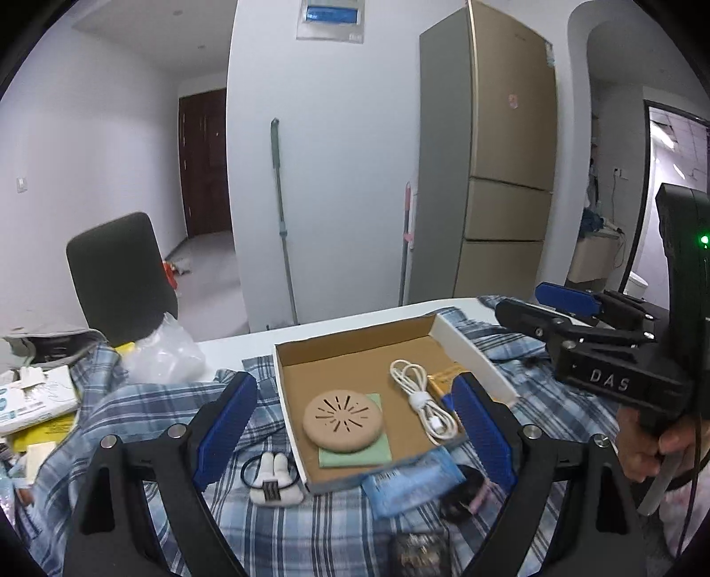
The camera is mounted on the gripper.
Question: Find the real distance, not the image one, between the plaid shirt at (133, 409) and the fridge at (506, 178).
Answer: 123.6 centimetres

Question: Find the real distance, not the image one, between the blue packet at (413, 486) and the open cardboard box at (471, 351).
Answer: 19.9 centimetres

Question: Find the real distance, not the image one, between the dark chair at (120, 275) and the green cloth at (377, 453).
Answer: 93.6 centimetres

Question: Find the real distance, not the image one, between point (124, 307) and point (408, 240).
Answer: 112.7 centimetres

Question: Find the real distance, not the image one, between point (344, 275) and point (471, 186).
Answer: 81.5 centimetres

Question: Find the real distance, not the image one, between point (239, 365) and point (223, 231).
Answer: 384.4 centimetres

